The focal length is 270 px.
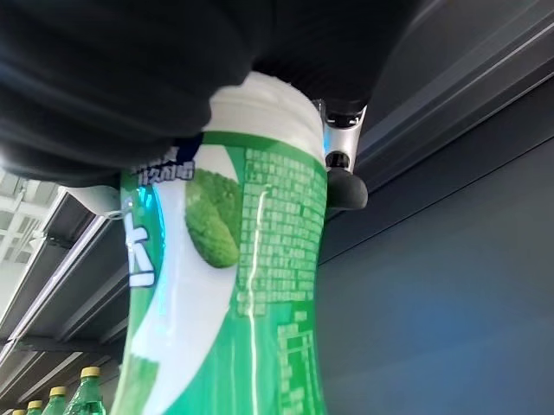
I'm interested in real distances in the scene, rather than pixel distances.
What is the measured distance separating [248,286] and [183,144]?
35mm

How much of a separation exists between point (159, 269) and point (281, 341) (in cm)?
3.3

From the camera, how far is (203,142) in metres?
0.061

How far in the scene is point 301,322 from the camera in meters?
0.068

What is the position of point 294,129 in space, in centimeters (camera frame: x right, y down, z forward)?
(0.8, -2.3, 6.8)

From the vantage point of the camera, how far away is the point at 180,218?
0.200 ft

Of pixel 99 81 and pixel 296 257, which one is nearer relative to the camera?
pixel 99 81

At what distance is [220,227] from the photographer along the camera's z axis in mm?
60

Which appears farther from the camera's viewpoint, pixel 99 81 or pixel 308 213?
pixel 308 213

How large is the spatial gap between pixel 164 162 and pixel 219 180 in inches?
0.52

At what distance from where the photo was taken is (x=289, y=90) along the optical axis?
0.067 m

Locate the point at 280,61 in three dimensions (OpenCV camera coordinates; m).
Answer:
(0.004, -0.037, 0.062)

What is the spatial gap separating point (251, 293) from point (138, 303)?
28mm

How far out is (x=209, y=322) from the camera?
0.192 feet

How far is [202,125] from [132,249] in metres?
0.034

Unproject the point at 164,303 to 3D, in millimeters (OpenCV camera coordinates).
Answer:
(-22, 18, 60)

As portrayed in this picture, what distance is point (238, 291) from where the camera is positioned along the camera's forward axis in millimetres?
60

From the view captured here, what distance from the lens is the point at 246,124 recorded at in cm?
6.2

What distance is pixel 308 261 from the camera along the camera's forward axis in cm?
7.3
